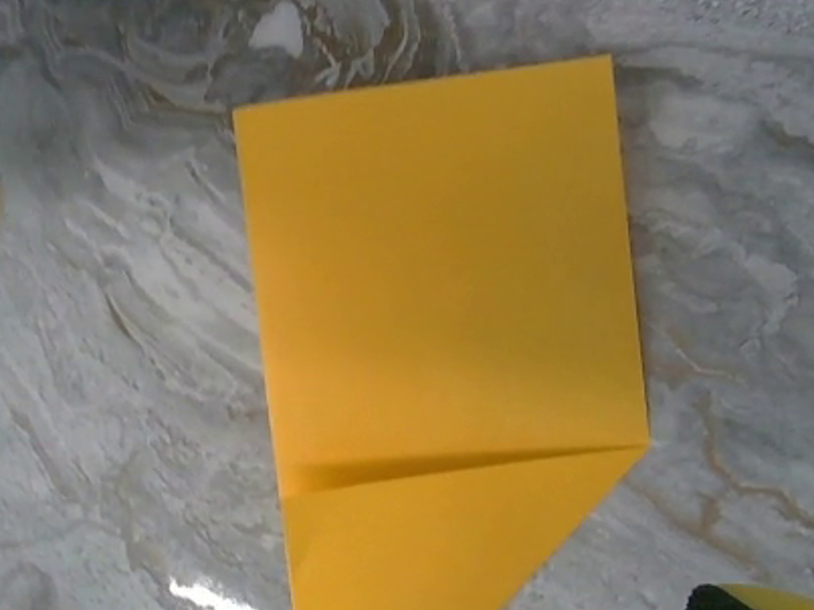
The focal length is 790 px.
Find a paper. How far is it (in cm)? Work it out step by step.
Position in the image: (441, 259)
Endpoints: (275, 448), (642, 405)
Span in pixels = √((642 − 275)² + (448 − 405)²) = 370 px
Physical span ≈ 9.4 cm
Distance = focal length × physical span / span in pixels = 790 × 9.4 / 370 = 20.1 cm
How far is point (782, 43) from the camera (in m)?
0.19
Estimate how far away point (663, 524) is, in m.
0.19
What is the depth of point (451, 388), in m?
0.20
